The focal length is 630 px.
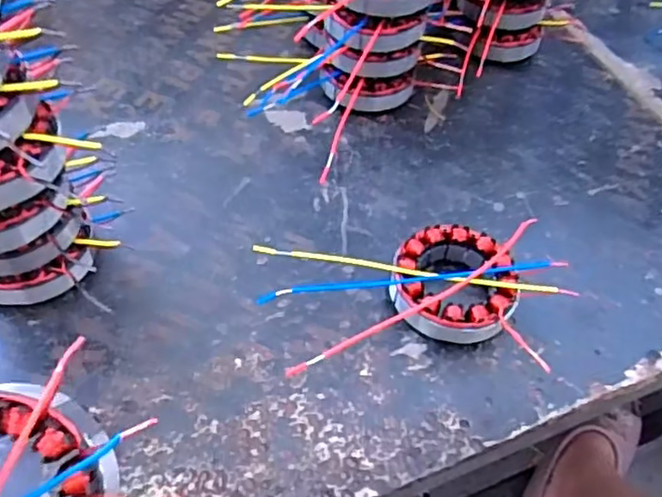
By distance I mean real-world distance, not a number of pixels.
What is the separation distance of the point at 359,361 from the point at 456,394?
6.6cm

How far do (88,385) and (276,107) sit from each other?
0.296 metres

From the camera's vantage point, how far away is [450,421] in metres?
0.393

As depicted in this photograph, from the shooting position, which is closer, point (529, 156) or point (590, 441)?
point (529, 156)

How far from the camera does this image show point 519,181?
53.3cm

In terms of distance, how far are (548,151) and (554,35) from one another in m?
0.178

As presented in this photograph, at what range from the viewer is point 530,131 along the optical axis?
1.888 ft

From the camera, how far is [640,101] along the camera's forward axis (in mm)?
612

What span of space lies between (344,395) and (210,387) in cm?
8.5

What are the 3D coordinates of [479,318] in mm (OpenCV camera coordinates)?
(97, 46, 410)

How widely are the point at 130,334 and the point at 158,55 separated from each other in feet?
1.033

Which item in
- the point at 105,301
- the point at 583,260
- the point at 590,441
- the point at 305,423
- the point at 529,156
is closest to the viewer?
the point at 305,423

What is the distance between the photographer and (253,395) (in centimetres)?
39.5

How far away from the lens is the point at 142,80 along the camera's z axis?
0.581 m

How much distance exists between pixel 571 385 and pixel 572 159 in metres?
0.227

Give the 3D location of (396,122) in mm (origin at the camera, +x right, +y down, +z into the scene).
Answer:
(60, -115, 571)

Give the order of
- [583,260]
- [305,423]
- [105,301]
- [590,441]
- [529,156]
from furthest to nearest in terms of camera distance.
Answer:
[590,441] → [529,156] → [583,260] → [105,301] → [305,423]

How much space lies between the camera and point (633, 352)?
43.4 cm

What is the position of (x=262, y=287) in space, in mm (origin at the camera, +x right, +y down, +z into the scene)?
(-49, 28, 447)

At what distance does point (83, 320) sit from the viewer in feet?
1.367

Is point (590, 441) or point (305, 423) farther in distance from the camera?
point (590, 441)

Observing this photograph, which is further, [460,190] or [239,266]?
[460,190]

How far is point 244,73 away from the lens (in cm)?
60.2
